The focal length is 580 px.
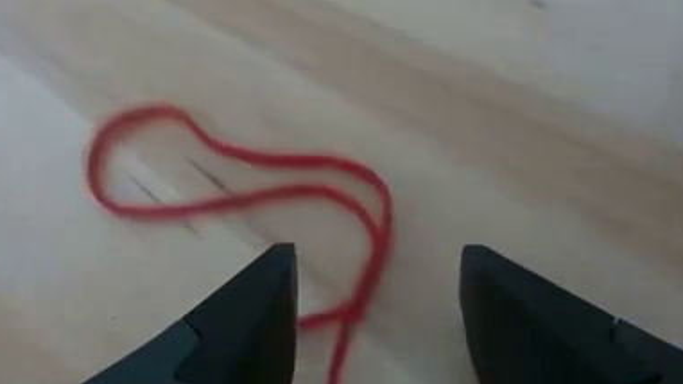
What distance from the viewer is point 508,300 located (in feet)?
0.28

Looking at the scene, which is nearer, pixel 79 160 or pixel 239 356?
pixel 239 356

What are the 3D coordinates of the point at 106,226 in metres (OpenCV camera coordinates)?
(-0.055, 0.008, 0.135)

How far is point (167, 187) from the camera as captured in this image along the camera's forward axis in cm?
13.8

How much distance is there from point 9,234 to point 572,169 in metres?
0.13

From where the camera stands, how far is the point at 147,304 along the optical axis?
123mm

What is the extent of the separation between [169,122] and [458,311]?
0.09m

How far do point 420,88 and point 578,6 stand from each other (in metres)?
0.05

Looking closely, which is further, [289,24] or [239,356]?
[289,24]

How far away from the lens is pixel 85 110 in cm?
15.4

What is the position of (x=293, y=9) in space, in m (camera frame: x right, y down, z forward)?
(-0.014, -0.052, 0.164)

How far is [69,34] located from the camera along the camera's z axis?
171 millimetres

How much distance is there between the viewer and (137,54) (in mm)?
162

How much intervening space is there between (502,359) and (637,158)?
0.06 m

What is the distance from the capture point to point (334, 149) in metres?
0.14

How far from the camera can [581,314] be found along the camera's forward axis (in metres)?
0.08

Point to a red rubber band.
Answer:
(233, 191)

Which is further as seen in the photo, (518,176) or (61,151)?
(61,151)
